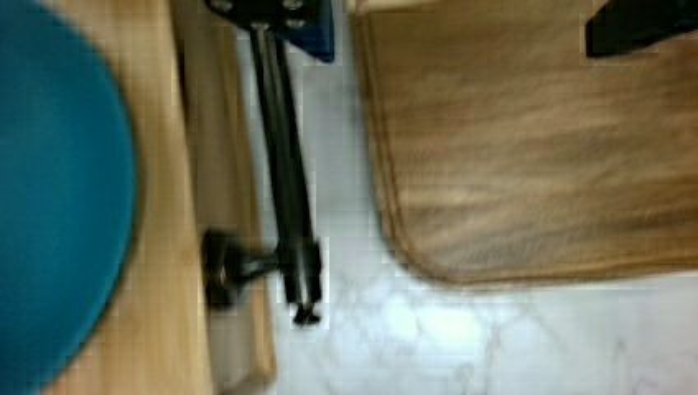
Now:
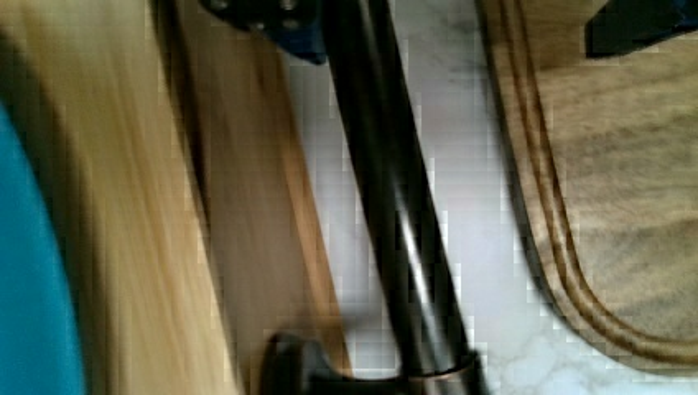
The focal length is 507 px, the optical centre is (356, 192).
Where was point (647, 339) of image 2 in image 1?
[439, 270]
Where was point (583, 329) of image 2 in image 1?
[402, 262]
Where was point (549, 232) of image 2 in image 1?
[387, 204]
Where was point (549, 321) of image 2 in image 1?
[388, 262]
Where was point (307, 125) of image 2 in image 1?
[252, 134]
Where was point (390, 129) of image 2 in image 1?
[283, 121]
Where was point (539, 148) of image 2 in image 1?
[385, 155]
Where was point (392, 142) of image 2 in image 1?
[283, 128]
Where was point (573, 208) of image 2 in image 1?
[402, 190]
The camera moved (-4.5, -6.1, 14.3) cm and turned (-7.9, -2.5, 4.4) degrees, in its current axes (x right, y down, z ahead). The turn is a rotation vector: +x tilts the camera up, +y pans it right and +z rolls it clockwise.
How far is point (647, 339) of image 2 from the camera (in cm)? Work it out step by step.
In image 1: (439, 270)
Lens distortion: small
Corrected for the turn = (439, 270) rotated by (7.9, 2.5, -4.4) degrees = (464, 192)
Disparity in x = 464 - 647 = -183 px
Pixels from centre = 464 - 356 = 108 px
Depth = (focal length * move right - pixels from centre * move ahead) / disparity = (507 * (-4.5) - 108 * 14.3) / (-183) = (-2281.5 - 1544.4) / (-183) = -3825.9 / (-183) = 20.9 cm
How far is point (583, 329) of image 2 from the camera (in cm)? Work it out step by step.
In image 1: (402, 262)
Lens distortion: small
Corrected for the turn = (402, 262) rotated by (7.9, 2.5, -4.4) degrees = (426, 187)
Disparity in x = 426 - 583 = -157 px
Pixels from centre = 426 - 356 = 70 px
Depth = (focal length * move right - pixels from centre * move ahead) / disparity = (507 * (-4.5) - 70 * 14.3) / (-157) = (-2281.5 - 1001) / (-157) = -3282.5 / (-157) = 20.9 cm
